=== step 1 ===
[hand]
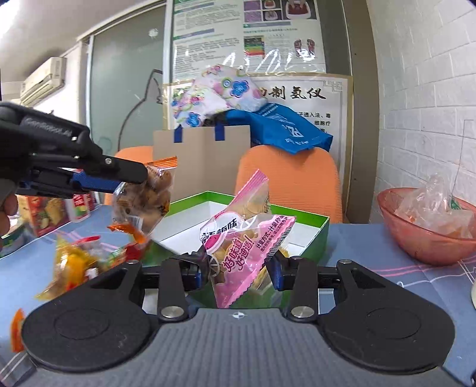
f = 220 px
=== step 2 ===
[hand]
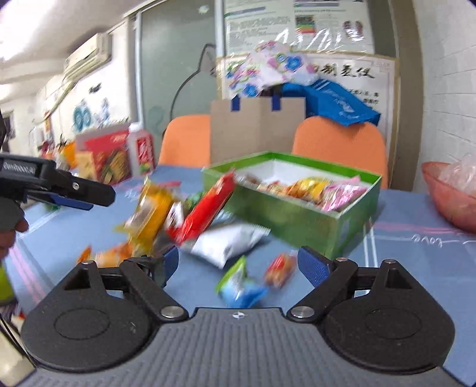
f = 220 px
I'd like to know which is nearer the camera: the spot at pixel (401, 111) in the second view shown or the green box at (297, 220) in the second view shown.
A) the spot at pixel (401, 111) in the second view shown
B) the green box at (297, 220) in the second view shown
B
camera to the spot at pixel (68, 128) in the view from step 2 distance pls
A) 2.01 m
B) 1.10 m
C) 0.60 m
A
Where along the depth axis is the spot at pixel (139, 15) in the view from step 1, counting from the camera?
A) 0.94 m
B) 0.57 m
A
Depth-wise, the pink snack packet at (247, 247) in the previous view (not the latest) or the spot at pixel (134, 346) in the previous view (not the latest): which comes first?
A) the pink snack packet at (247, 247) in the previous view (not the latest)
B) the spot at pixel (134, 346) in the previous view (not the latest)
B
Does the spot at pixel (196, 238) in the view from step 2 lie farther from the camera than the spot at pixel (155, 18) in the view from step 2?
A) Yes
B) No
B
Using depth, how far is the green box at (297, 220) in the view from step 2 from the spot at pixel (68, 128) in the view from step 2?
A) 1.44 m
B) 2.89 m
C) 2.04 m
B
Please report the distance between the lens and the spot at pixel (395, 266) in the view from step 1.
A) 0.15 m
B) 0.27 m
B
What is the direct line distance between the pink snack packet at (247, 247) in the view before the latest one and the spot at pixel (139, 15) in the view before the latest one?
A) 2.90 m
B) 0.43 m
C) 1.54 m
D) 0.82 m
C
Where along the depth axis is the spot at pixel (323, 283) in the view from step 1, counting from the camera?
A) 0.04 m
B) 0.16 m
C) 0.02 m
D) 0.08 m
D
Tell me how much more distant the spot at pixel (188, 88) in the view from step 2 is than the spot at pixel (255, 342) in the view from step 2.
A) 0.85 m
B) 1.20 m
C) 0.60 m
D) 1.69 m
B
